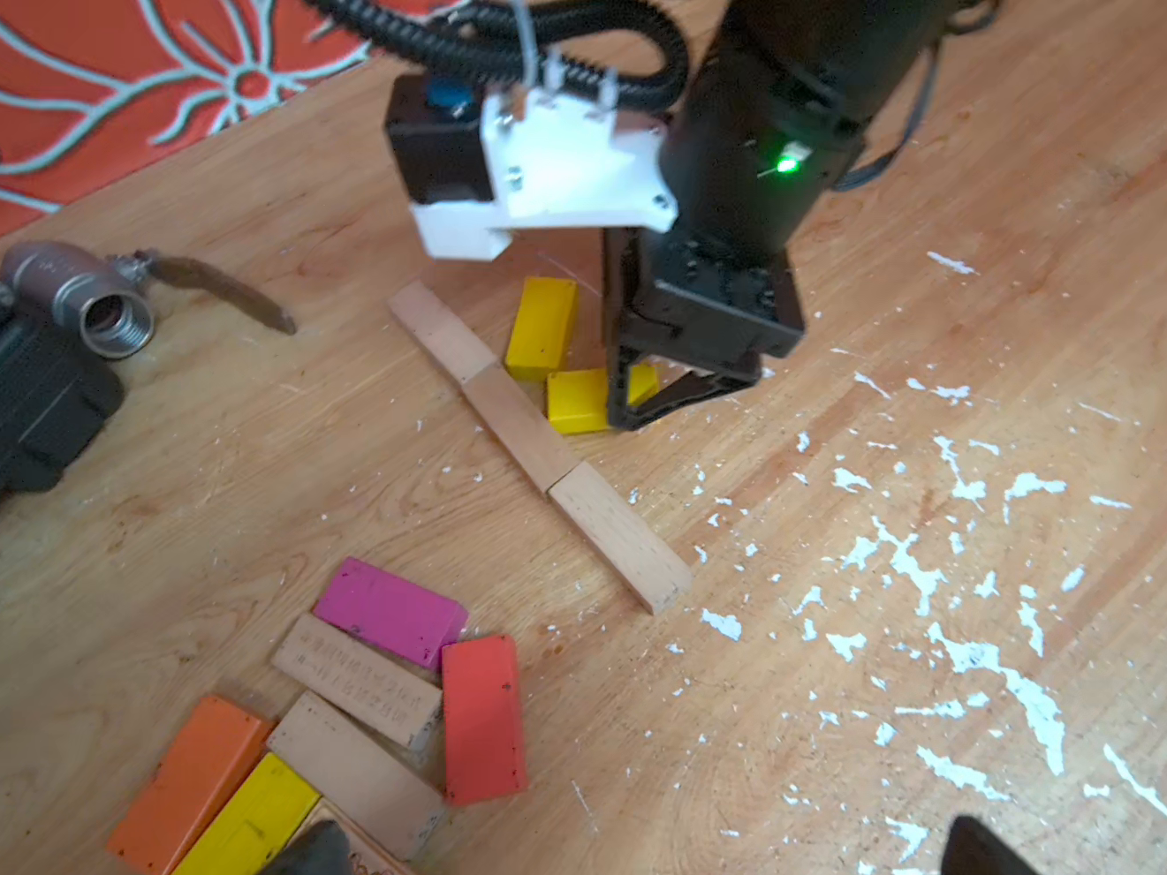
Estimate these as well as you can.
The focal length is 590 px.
1. How wide is the red block at x=483, y=690, for grasping purposes? Measure in inches. Number only.
1.2
2. Tell me if the orange block at x=217, y=748 is wider than 0.5 inches.
yes
3. If I'm looking through this camera, how far away is the red block at x=483, y=690? Measure in inches. Number only.
9.8
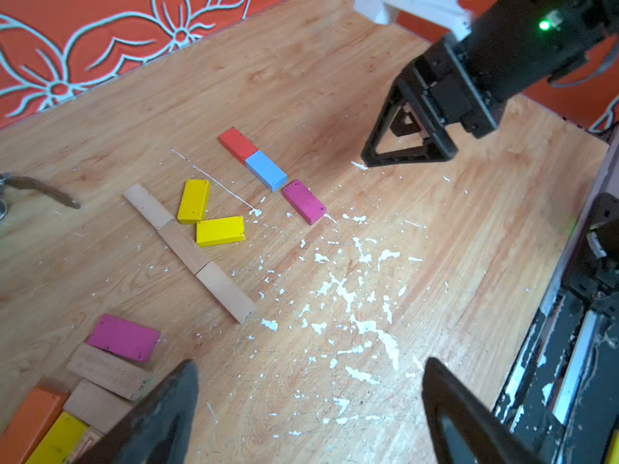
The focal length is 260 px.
4. If I'm looking through this camera, how far away is the red block at x=237, y=144? Measure in inches. Number only.
15.6
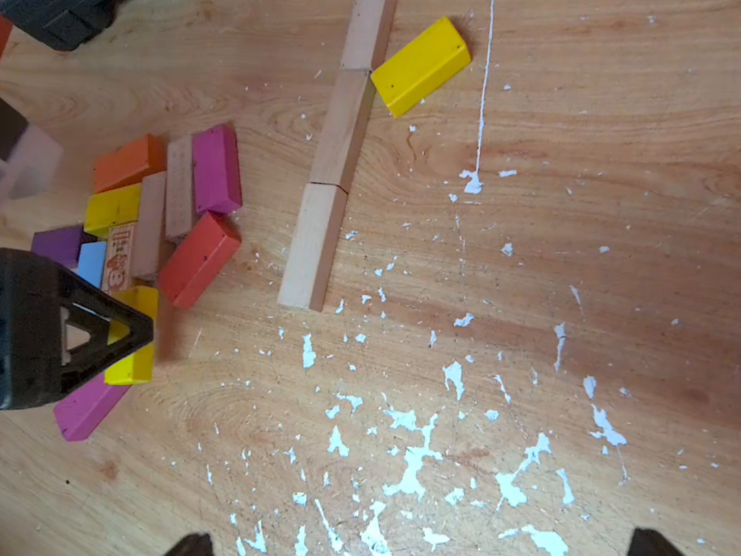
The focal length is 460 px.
5. If I'm looking through this camera, how far away is the yellow block at x=433, y=57? Measure in inches. Number only.
11.3
